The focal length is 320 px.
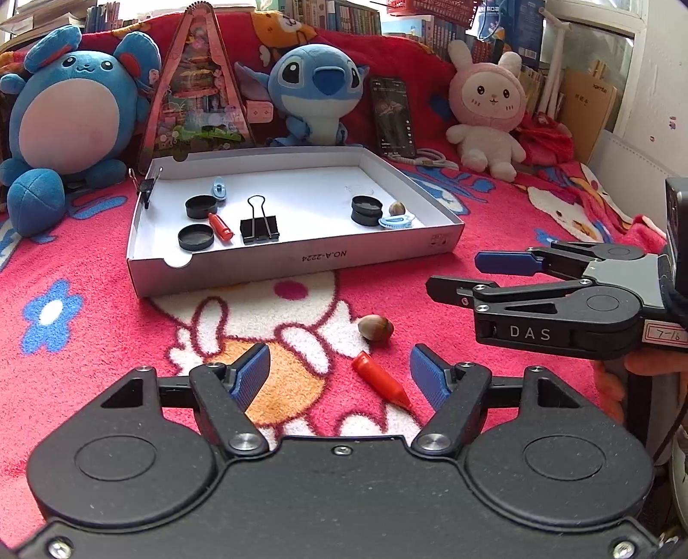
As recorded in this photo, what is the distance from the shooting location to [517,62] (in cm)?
52.1

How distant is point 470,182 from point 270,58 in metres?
0.40

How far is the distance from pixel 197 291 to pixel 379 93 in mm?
498

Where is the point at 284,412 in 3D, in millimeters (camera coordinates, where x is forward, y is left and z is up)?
(160, 31, -77)

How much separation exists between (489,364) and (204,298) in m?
0.21

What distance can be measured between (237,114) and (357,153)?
0.18 metres

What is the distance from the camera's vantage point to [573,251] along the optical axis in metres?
0.19

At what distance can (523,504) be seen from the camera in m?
0.04

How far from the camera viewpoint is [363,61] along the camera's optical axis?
49.6cm

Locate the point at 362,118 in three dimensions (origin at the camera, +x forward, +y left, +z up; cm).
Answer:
(54.0, -3.7, 27.9)

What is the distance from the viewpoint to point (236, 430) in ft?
0.21

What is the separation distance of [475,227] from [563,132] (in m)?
0.52

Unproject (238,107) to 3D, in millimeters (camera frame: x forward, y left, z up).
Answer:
(381, 142, 222)

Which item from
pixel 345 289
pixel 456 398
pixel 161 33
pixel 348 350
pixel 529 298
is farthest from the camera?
pixel 161 33

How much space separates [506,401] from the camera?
0.09m

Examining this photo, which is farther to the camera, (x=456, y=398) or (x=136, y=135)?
(x=136, y=135)

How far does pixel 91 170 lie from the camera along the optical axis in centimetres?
31.9

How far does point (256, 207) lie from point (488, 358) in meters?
0.26

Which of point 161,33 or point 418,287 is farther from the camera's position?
point 161,33

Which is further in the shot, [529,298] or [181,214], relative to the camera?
[181,214]

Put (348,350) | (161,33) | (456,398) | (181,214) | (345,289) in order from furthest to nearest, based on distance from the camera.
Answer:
(161,33), (181,214), (345,289), (348,350), (456,398)

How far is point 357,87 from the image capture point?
43.4 centimetres

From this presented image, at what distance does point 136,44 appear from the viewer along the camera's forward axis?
283 mm
